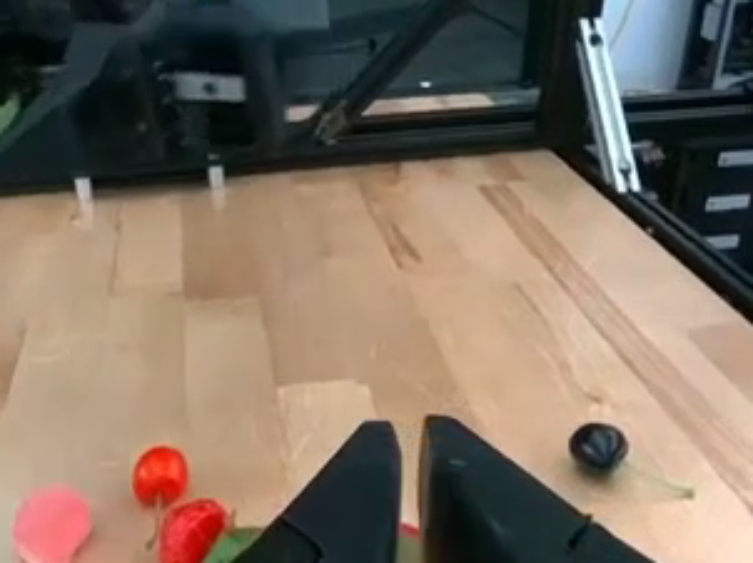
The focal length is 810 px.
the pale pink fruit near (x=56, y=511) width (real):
2.8 centimetres.
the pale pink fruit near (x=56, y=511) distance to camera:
32.1 centimetres.
